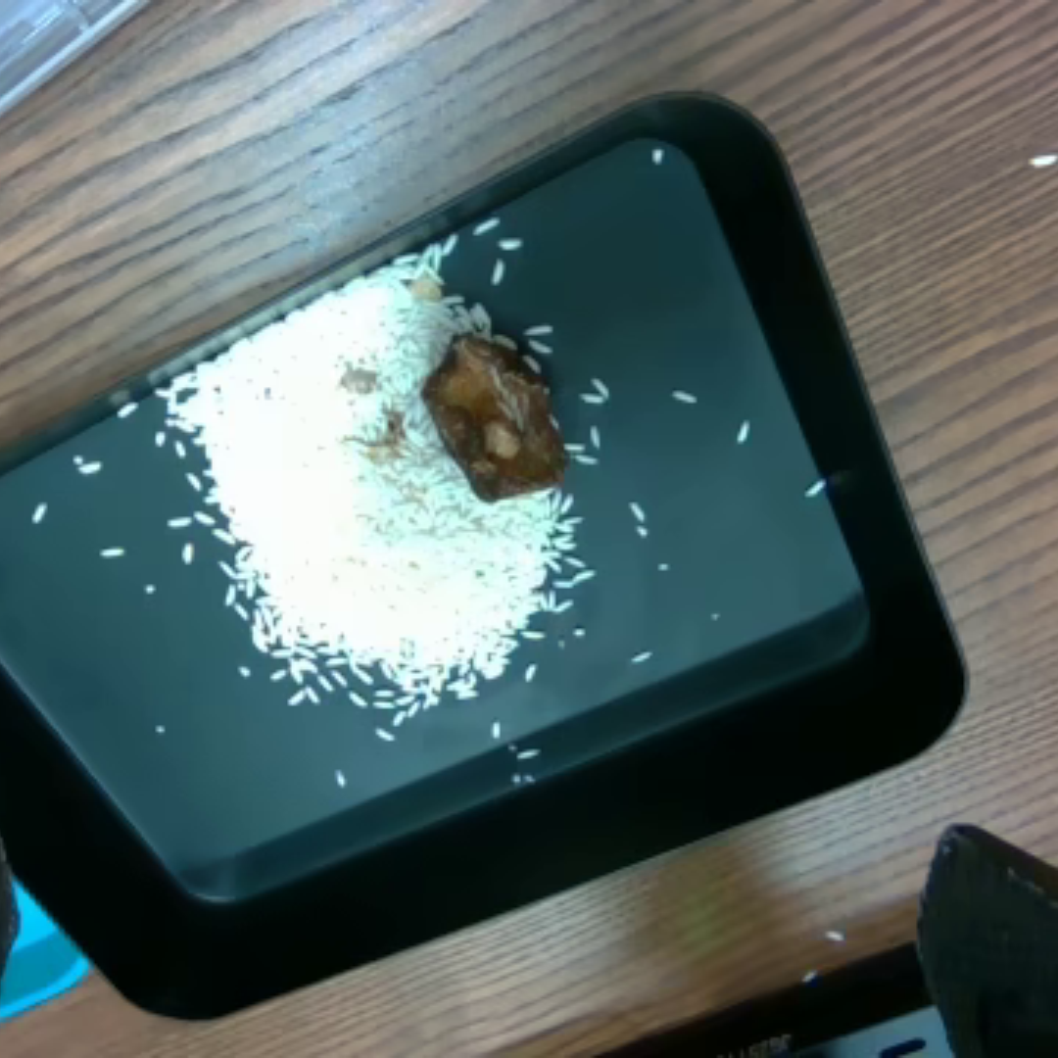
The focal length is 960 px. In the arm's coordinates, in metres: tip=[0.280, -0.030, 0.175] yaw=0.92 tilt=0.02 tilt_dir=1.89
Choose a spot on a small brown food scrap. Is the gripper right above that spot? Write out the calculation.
Small brown food scrap: at (486, 395)
Spot straight below the gripper: (459, 409)
Gap right in the picture ≈ 0.006 m
Gap up in the picture ≈ 0.003 m
Picture right, in the arm's axes = (cos(yaw), sin(yaw)) = (cos(0.92), sin(0.92)) = (0.606, 0.796)
Picture up, in the arm's axes = (-sin(yaw), cos(yaw)) = (-0.796, 0.606)
Move = gap right × picture right + gap up × picture up = 0.006 × (0.606, 0.796) + 0.003 × (-0.796, 0.606) = (0.001, 0.007) m
Goal = tip + move = (0.280, -0.030) + (0.001, 0.007) = (0.281, -0.023) m
Length of the move = √(0.001² + 0.007²) = 0.007 m
Lined up (within 0.02 m)? 0.007 < 0.02, so yes
